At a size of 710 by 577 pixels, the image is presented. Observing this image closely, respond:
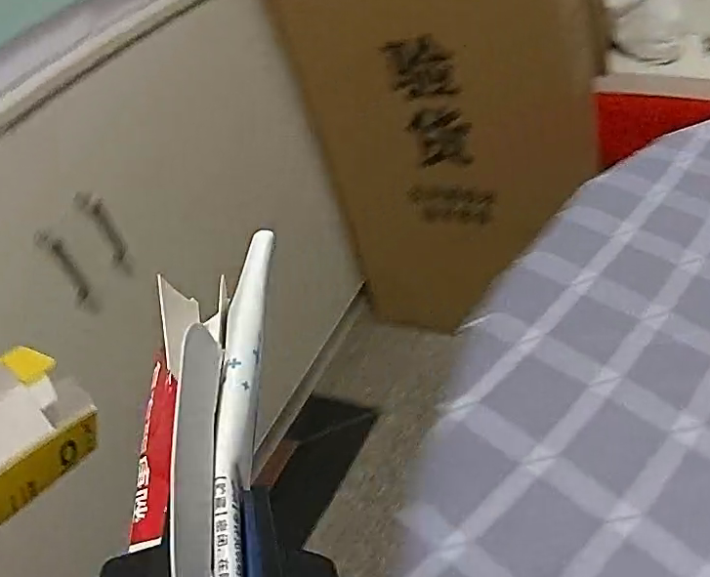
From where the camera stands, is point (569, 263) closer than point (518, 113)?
Yes

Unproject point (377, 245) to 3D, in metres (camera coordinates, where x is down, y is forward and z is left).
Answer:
(-0.082, 1.155, -0.044)

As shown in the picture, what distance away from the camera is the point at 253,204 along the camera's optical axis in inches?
36.28

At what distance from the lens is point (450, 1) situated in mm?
769

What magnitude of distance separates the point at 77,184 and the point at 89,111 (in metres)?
0.089

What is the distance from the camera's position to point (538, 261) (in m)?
0.244

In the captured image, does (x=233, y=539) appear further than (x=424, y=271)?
No

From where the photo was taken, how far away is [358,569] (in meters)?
0.867

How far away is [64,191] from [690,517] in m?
0.656

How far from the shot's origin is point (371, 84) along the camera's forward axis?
0.915 metres

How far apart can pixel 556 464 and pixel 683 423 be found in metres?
0.046

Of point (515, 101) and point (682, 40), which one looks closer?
point (515, 101)

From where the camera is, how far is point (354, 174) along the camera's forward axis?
3.468 ft

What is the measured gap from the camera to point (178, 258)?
0.788 meters

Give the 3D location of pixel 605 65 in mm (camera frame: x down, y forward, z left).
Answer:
(-460, 1115, -537)

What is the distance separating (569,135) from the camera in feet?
2.777

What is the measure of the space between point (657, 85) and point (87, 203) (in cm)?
107.3

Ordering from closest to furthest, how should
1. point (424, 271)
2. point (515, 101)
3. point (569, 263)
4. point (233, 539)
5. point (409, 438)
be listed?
point (233, 539) < point (569, 263) < point (515, 101) < point (409, 438) < point (424, 271)

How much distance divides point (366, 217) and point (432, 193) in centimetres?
15.3

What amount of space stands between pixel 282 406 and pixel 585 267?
2.904ft

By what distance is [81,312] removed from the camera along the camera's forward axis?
25.71 inches

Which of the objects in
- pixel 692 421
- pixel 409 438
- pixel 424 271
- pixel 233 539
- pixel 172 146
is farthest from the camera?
pixel 424 271

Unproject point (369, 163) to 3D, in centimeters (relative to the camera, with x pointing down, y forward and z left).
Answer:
(-21.4, 102.7, -3.0)
